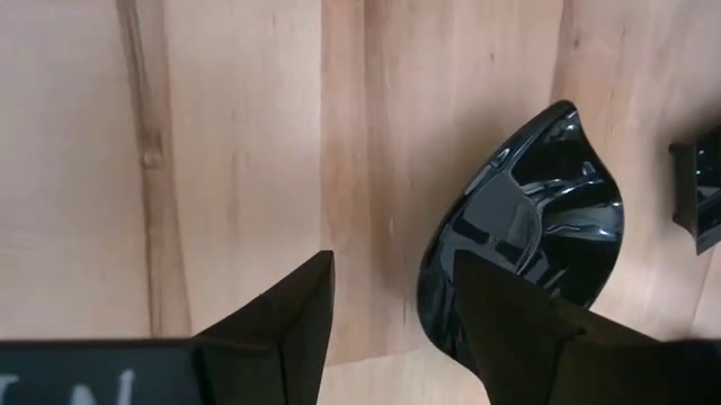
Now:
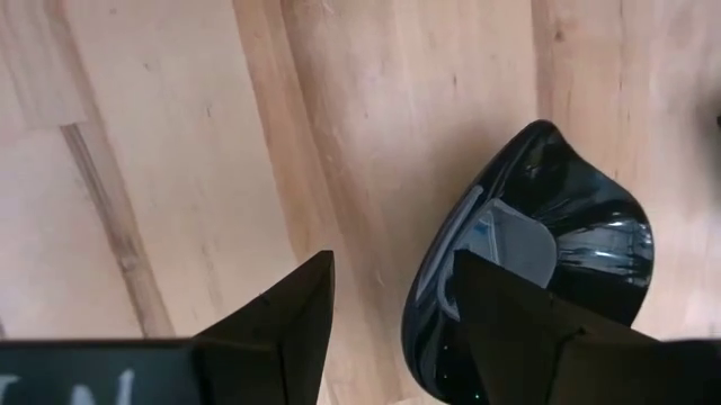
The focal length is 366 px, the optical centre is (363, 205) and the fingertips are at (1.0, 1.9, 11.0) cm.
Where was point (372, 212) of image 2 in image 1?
[400, 159]
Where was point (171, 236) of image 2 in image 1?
[204, 141]
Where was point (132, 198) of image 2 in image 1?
[173, 91]
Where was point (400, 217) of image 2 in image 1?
[422, 172]
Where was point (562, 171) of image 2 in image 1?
[572, 153]
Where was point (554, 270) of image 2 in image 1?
[540, 240]
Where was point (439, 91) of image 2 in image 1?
[478, 63]
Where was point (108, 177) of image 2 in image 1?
[154, 61]
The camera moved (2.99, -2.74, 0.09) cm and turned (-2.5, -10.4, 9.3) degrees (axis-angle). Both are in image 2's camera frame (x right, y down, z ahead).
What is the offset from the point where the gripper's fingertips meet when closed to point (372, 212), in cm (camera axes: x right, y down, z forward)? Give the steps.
Same point in image 1: (400, 159)
Lens distortion: small
Corrected for the turn = (400, 159) rotated by (2.5, 10.4, -9.3) degrees = (460, 130)
Disparity in x = 460 - 372 = 88 px
Pixels from centre = 460 - 363 = 97 px
Depth = (focal length * move right - pixels from centre * move ahead) / disparity = (366 * 2.99 - 97 * 0.09) / 88 = (1094.34 - 8.73) / 88 = 1085.61 / 88 = 12.3 cm
Right of the camera = (x - centre x) * depth / focal length = (372 - 363) * 12.3 / 366 = 0.3 cm
Down from the camera = (y - centre y) * depth / focal length = (212 - 205) * 12.3 / 366 = 0.2 cm
Offset = (right, down, depth) - fingertips = (0.3, 0.2, 12.3) - (1.0, 1.9, 11.0) = (-0.7, -1.7, 1.3) cm
Between the fingers? no
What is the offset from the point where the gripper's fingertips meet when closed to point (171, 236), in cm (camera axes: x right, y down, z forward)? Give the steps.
Same point in image 1: (204, 141)
Lens distortion: small
Corrected for the turn = (204, 141) rotated by (2.5, 10.4, -9.3) degrees = (268, 149)
Disparity in x = 268 - 171 = 97 px
Pixels from centre = 268 - 363 = -95 px
Depth = (focal length * move right - pixels from centre * move ahead) / disparity = (366 * 2.99 - (-95) * 0.09) / 97 = (1094.34 - (-8.55)) / 97 = 1102.89 / 97 = 11.4 cm
Right of the camera = (x - centre x) * depth / focal length = (171 - 363) * 11.4 / 366 = -6.0 cm
Down from the camera = (y - centre y) * depth / focal length = (236 - 205) * 11.4 / 366 = 1.0 cm
Offset = (right, down, depth) - fingertips = (-6.0, 1.0, 11.4) - (1.0, 1.9, 11.0) = (-7.0, -0.9, 0.4) cm
Between the fingers? no
